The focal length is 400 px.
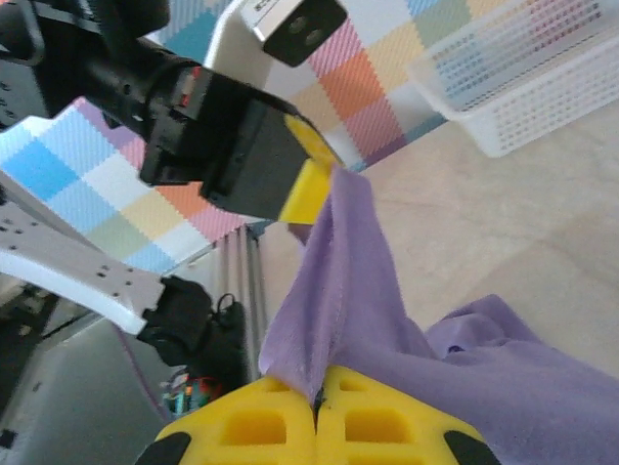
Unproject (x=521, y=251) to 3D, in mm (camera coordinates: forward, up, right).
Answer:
(435, -21, 231)

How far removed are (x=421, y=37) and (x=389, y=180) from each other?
0.242m

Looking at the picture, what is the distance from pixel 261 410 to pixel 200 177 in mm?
170

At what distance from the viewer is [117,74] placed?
0.769 ft

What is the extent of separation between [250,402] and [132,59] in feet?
0.746

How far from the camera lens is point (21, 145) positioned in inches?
25.76

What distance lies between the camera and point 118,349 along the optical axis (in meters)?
0.733

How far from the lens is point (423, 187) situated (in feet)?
1.951

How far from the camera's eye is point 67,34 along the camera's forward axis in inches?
9.21

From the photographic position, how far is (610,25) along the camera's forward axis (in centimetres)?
61.5

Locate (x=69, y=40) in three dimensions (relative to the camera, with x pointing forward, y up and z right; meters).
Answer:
(0.238, 0.114, -0.143)

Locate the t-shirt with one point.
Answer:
(478, 370)

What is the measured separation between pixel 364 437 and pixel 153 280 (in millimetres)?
443

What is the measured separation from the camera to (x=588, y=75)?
458mm

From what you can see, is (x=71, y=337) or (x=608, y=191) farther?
(x=71, y=337)

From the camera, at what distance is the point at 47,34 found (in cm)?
22.8

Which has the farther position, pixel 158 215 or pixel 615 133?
pixel 158 215

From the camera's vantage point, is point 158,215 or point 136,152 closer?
point 136,152
